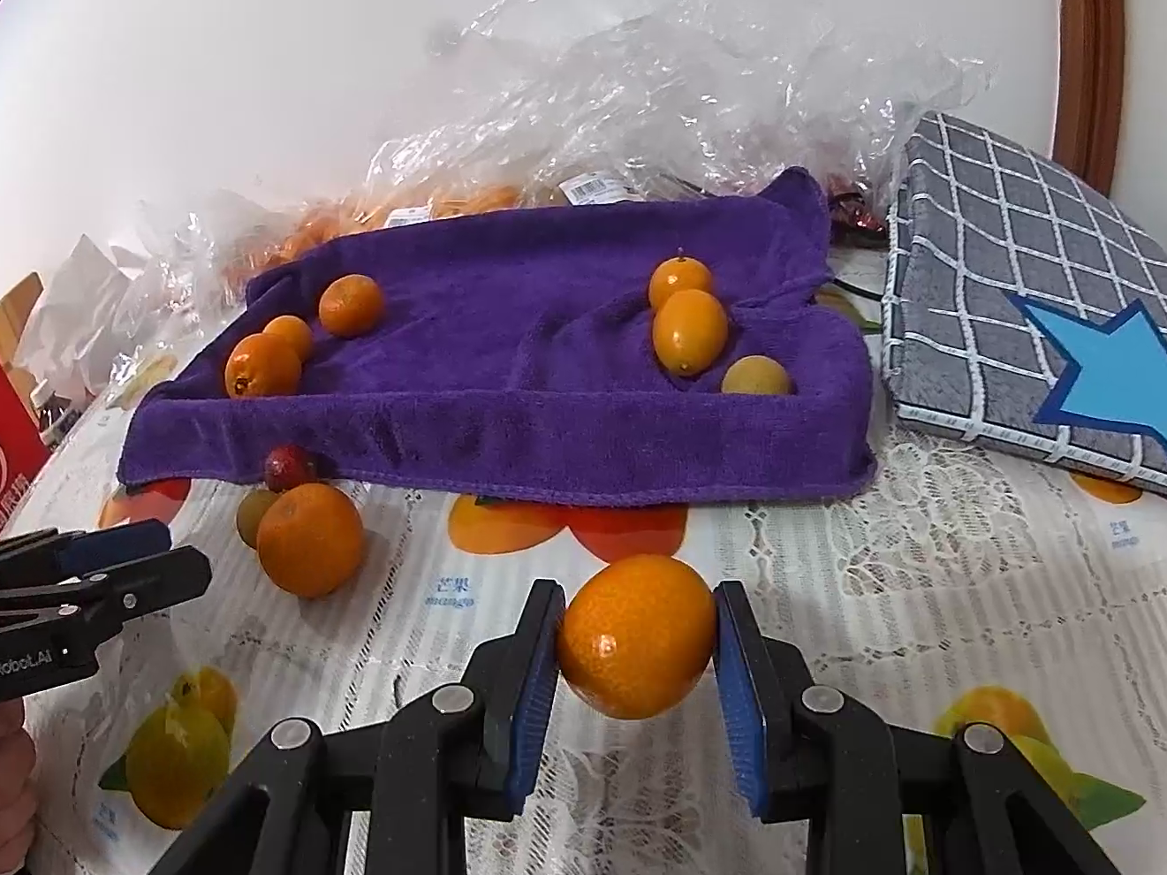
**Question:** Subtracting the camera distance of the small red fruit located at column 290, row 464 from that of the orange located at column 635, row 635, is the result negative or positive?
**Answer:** Negative.

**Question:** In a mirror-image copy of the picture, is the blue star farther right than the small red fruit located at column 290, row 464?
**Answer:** No.

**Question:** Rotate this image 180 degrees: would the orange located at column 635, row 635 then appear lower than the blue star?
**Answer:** No.

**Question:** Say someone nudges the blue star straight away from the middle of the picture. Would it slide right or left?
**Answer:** Right.

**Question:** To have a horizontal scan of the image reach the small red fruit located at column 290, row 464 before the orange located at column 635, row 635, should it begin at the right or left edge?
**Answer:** Left.

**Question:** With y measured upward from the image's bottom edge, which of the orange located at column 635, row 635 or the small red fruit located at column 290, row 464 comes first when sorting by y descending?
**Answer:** The small red fruit.

